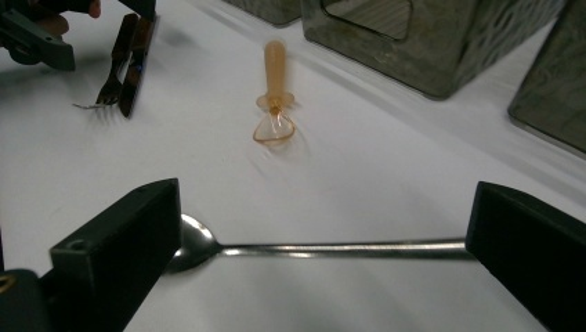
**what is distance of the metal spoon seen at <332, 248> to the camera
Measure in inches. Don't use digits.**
Six inches.

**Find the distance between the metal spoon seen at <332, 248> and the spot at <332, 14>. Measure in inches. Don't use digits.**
Seven inches.

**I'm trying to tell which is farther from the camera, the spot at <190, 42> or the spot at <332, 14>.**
The spot at <190, 42>.

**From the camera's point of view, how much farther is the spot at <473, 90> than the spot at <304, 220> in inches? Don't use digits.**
Two inches.

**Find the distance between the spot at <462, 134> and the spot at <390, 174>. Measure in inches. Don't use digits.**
Two inches.

